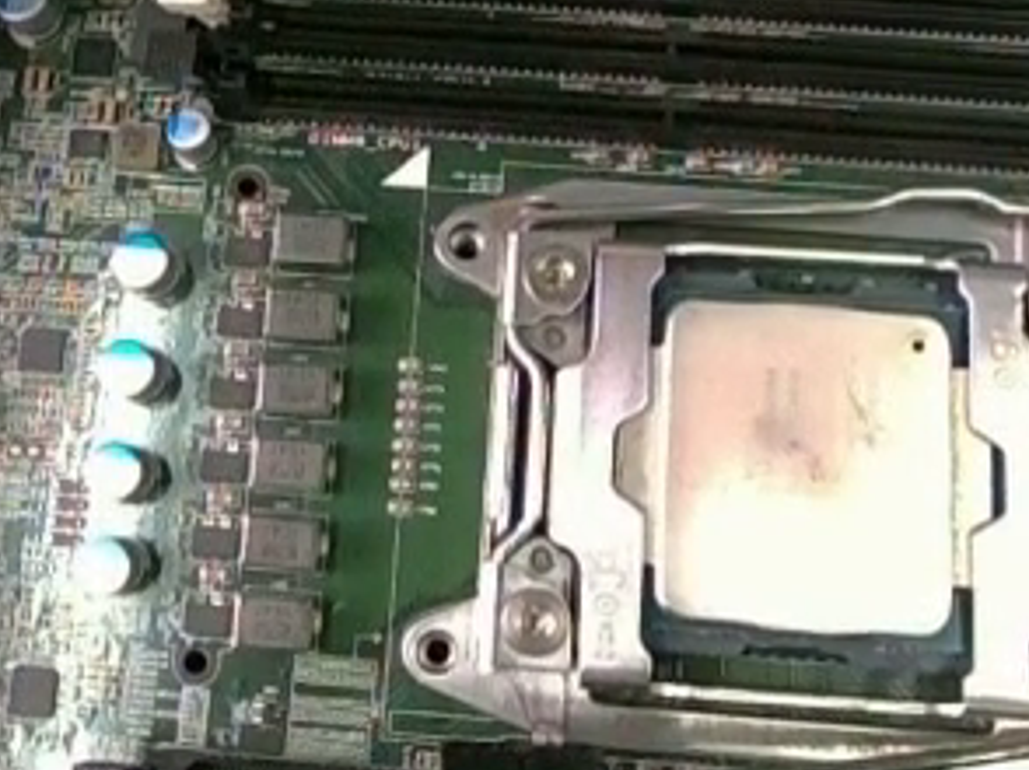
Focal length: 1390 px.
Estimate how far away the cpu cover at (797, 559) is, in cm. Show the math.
Physical size ≈ 7.5 cm
Edge pixels: (792, 765), (808, 205)
Size in the image = √((808 − 792)² + (765 − 205)²) = 560 px
Distance = focal length × physical size / size in the image = 1390 × 7.5 / 560 = 18.6 cm
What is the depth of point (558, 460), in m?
0.185
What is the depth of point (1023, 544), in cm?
17.9
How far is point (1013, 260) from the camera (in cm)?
19.0
